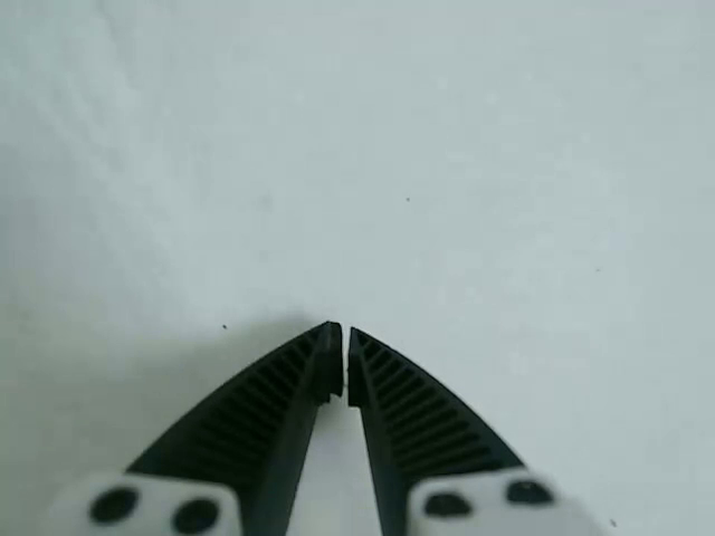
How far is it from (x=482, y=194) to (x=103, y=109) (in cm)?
9.8

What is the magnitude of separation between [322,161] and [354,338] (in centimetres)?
4.7

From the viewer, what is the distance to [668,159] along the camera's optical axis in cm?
14.0

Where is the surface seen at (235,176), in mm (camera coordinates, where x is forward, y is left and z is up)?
(128, 34, 23)

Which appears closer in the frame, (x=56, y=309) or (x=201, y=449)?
(x=201, y=449)

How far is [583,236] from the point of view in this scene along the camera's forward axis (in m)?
0.138

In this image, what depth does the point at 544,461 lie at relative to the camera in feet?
0.442

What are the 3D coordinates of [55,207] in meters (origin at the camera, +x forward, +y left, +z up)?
(0.123, 0.077, 0.015)

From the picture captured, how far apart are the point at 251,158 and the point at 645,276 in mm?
110

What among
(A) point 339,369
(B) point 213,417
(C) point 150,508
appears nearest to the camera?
(C) point 150,508

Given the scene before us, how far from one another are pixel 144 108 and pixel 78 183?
2.4cm

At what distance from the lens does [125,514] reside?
7.0 cm

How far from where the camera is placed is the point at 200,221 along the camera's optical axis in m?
0.127

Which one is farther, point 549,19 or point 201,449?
point 549,19

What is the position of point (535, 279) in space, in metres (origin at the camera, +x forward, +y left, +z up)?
(0.136, -0.045, -0.003)

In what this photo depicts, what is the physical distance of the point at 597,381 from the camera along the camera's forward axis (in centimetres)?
13.7

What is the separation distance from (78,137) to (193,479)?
91mm

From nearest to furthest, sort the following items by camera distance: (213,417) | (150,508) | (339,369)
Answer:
(150,508)
(213,417)
(339,369)

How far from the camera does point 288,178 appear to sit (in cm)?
12.9

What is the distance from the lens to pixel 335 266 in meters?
0.130

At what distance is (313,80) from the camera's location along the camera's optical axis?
0.131 metres

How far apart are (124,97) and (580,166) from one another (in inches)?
4.72

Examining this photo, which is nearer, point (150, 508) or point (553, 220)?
point (150, 508)
